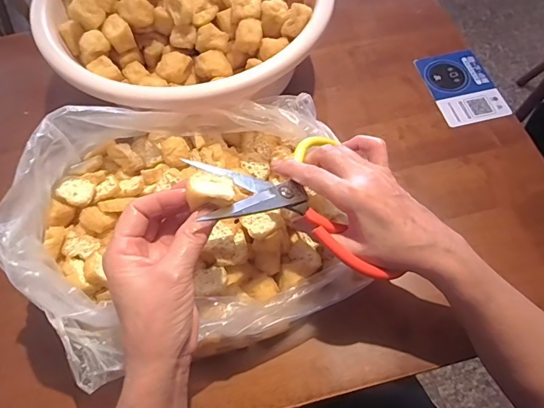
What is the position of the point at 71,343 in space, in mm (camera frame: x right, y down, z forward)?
(-158, 109, 325)

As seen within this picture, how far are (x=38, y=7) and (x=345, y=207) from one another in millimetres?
424

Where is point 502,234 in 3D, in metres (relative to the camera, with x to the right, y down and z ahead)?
(0.259, 0.035, 0.455)

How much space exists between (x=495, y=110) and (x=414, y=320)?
318 mm

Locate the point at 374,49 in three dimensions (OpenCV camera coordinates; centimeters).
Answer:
(15.3, -23.0, 60.6)

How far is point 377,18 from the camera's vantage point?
24.97 inches

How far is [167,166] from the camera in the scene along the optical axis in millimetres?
420

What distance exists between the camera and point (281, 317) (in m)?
0.36

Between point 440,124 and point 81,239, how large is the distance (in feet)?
1.46

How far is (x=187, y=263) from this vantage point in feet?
0.91

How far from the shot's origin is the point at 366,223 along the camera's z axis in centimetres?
32.2

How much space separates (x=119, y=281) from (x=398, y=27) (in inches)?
21.96

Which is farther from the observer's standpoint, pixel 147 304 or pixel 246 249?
pixel 246 249

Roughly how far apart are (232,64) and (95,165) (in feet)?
0.64

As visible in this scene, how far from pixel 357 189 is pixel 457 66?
1.233 ft

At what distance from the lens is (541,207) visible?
460 mm

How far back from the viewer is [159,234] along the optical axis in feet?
1.06

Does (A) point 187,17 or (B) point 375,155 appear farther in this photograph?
(A) point 187,17

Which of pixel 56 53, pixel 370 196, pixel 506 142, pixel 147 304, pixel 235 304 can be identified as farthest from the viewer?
pixel 506 142

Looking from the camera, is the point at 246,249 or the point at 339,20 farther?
the point at 339,20

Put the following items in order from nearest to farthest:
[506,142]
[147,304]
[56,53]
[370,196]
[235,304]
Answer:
[147,304], [370,196], [235,304], [56,53], [506,142]

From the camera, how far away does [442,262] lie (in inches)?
12.57

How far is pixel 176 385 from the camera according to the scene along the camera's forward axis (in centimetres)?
27.9
